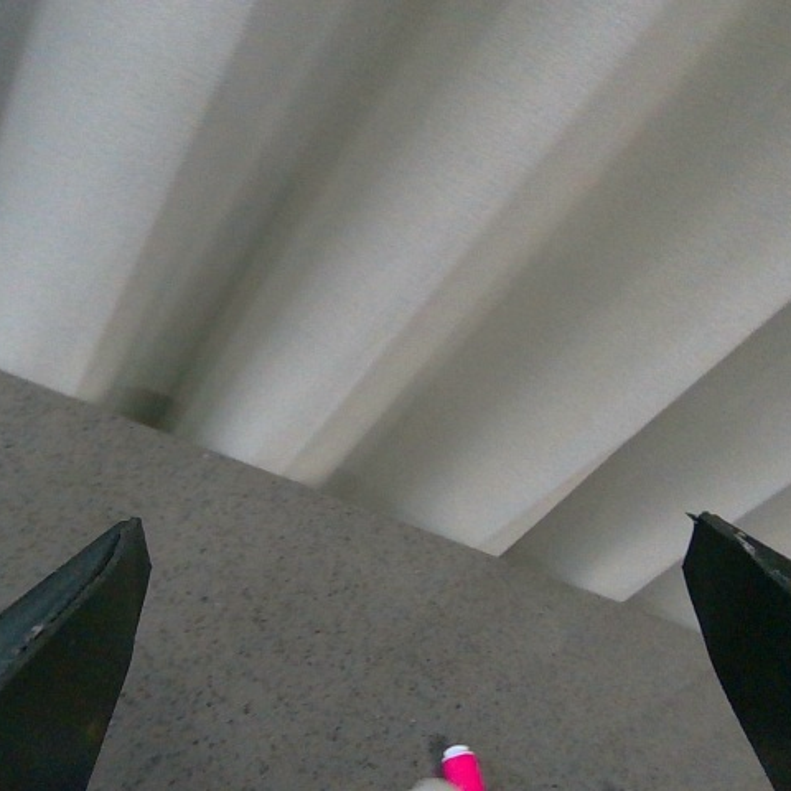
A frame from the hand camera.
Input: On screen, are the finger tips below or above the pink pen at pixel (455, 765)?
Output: above
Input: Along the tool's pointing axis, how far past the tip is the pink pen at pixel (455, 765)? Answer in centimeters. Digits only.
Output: 10.4
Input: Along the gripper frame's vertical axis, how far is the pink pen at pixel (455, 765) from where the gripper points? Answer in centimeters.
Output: 23.2 down
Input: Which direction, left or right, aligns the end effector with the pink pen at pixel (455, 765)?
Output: right
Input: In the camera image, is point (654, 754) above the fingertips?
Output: no
